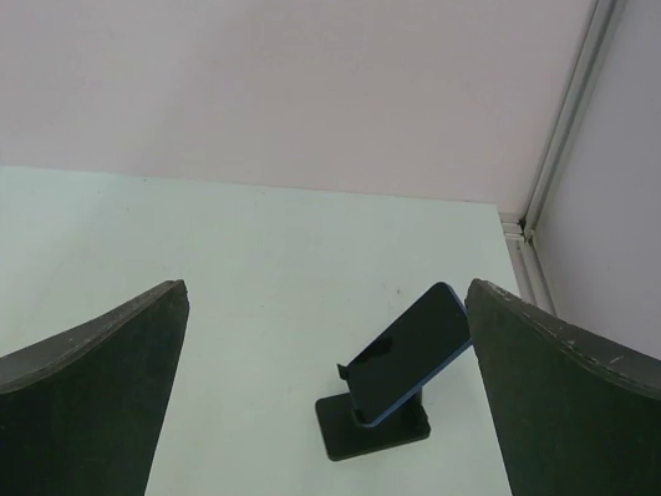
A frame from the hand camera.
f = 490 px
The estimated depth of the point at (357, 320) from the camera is 636 mm.
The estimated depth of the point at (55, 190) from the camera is 843 mm.
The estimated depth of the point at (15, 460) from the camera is 70 mm.
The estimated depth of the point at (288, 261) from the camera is 719 mm.
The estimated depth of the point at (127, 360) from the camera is 107 mm.
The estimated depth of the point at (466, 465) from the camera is 497 mm.
